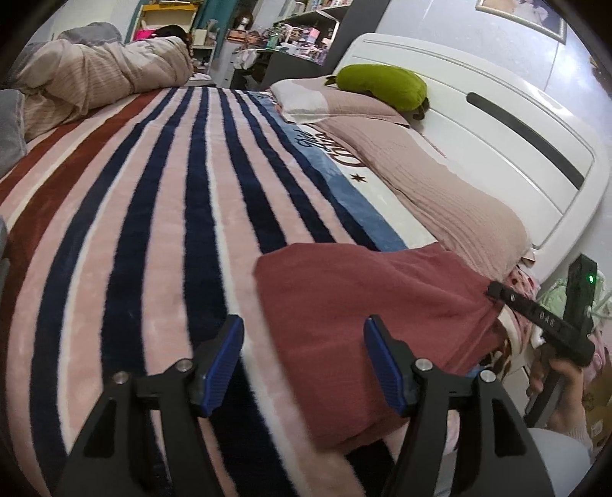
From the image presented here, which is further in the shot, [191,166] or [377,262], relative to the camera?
[191,166]

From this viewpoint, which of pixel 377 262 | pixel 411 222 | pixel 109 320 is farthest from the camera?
pixel 411 222

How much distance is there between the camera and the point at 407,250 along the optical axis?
11.29 inches

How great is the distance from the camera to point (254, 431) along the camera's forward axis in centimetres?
10.9

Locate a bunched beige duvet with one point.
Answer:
(103, 80)

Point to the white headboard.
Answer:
(516, 126)

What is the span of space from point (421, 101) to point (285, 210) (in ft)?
2.59

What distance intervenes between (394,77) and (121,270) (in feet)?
3.12

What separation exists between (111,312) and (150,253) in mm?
65

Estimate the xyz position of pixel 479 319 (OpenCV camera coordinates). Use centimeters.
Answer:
(19.2, 6.7, 19.7)

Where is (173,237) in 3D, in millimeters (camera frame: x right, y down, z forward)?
(-121, -19, 194)

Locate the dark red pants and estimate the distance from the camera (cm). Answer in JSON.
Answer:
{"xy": [367, 306], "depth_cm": 16.4}

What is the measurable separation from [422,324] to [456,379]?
0.366 ft

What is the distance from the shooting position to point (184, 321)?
0.15 meters

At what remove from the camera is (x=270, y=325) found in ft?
0.54

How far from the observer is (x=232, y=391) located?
0.12 metres

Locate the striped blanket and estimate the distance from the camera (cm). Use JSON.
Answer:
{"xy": [153, 229], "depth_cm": 19.0}

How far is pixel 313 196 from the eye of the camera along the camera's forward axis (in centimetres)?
34.3

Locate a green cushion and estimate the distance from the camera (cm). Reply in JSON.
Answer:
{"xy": [383, 86], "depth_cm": 64.6}

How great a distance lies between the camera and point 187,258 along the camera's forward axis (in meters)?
0.18

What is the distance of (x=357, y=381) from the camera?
124 mm

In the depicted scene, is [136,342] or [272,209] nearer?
[136,342]
